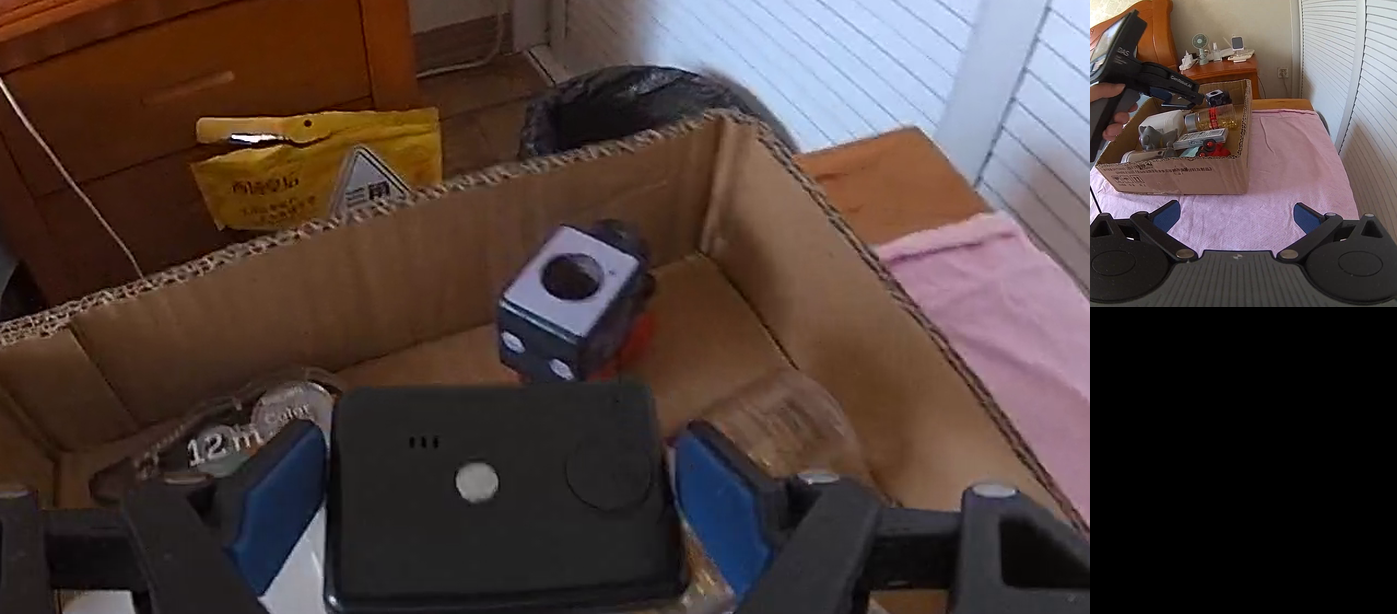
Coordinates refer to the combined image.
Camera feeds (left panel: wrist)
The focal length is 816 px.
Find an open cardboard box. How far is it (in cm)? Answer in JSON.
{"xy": [863, 266], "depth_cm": 20.2}
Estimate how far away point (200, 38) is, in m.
0.696
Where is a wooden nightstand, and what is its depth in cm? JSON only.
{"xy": [164, 24], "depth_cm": 66.7}
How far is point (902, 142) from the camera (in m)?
0.348
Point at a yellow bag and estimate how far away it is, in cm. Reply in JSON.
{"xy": [316, 167], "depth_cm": 78.3}
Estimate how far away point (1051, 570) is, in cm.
7.2
